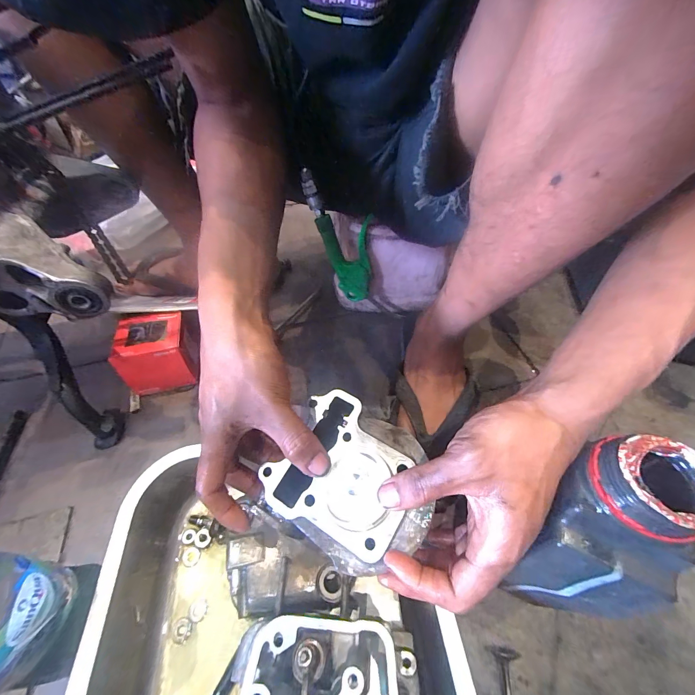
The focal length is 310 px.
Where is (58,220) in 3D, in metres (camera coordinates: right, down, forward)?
(-0.299, -0.131, 0.319)

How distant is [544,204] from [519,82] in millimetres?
60

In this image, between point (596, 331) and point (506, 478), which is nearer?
point (506, 478)

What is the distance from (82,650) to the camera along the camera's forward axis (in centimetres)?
21.6

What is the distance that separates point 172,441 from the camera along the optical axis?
381mm

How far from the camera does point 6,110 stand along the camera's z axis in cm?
28.9

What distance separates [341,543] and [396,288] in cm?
39.5

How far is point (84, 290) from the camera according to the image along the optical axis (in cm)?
24.5

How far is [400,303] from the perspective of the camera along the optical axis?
20.98 inches

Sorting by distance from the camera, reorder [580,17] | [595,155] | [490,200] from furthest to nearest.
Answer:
1. [490,200]
2. [595,155]
3. [580,17]

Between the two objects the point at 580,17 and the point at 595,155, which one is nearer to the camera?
the point at 580,17

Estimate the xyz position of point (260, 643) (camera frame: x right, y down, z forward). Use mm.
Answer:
(-61, 208, 217)

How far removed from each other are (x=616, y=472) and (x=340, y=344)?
0.371 meters

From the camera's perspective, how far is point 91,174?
0.341 m

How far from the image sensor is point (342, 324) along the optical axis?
1.735ft

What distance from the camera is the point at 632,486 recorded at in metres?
0.160

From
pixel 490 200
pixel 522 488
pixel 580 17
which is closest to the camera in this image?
pixel 580 17

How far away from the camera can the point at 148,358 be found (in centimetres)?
37.7

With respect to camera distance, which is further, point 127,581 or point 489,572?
point 127,581

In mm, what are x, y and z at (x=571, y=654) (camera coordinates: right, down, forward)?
(194, 265, 266)

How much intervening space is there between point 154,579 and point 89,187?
407mm

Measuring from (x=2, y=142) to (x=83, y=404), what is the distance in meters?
0.266

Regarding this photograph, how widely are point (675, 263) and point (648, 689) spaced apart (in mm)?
346
